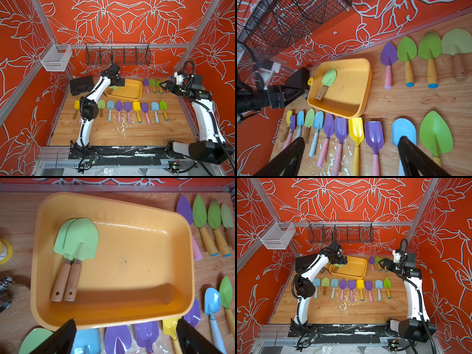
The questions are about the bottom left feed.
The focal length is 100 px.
[request] how wide is the shallow yellow-orange plastic storage box near (x=135, y=266), more than 0.6m?
[reply] No
[request] Which lies at the greater depth: the shallow yellow-orange plastic storage box near (x=135, y=266) or the handles near (x=72, y=280)?
[reply] The shallow yellow-orange plastic storage box
